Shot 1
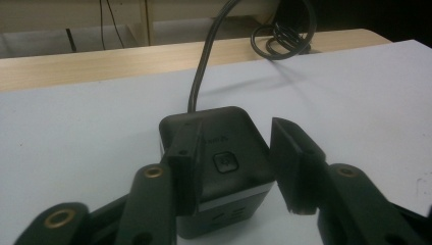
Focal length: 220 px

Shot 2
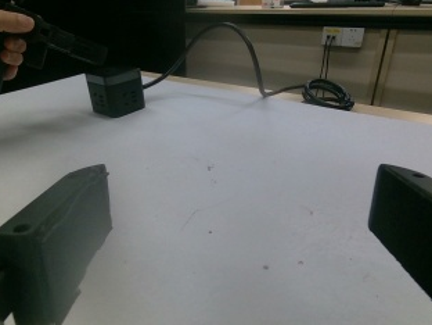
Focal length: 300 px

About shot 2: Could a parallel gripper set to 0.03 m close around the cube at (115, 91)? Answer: Nope.
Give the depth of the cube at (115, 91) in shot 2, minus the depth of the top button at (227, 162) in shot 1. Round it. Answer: 0.28 m.
